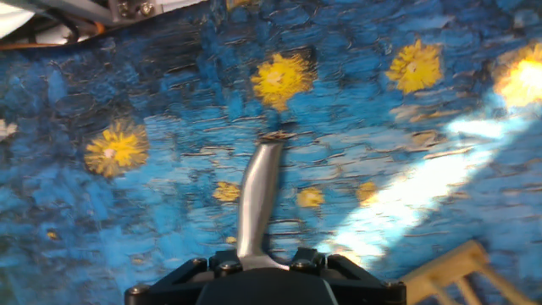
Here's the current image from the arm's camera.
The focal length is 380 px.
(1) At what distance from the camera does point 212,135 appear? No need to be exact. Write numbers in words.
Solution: Thirty-seven centimetres.
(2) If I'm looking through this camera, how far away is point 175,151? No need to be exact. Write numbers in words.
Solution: Thirty-seven centimetres.
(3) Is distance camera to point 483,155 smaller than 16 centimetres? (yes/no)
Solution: No.
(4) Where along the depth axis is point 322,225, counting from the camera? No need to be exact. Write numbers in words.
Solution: Thirty-seven centimetres.
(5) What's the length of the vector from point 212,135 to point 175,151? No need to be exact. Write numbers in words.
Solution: Four centimetres.
